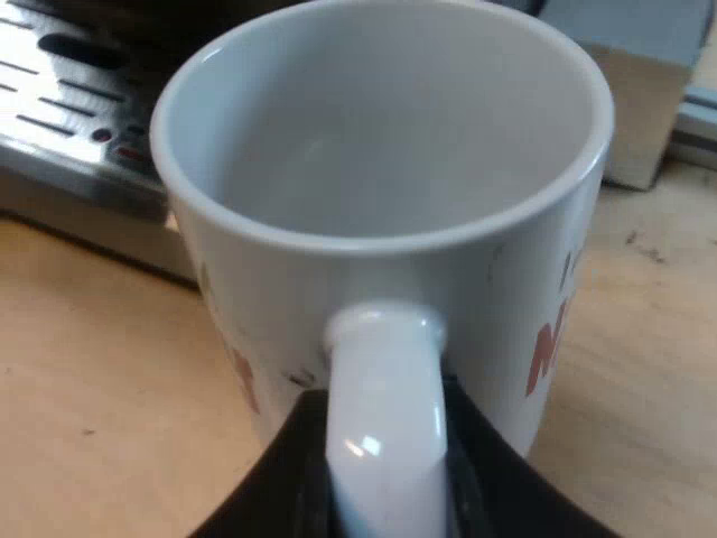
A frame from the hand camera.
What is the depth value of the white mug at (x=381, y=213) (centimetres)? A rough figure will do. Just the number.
18

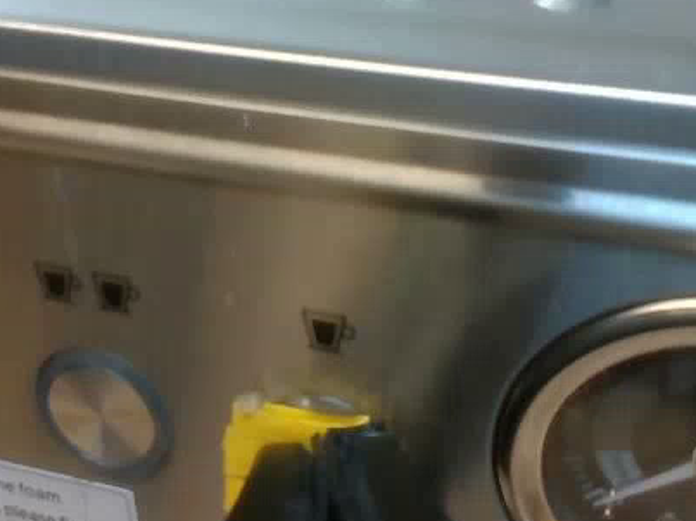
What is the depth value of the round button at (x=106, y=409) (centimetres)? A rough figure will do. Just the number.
14

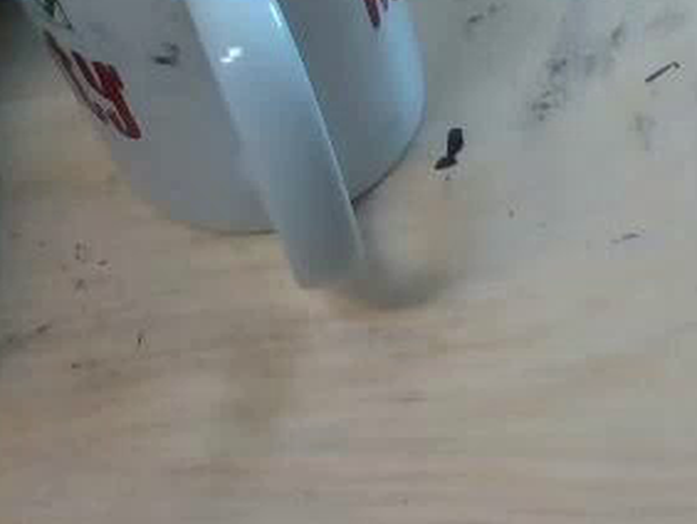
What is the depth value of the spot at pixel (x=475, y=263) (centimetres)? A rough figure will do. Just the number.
35

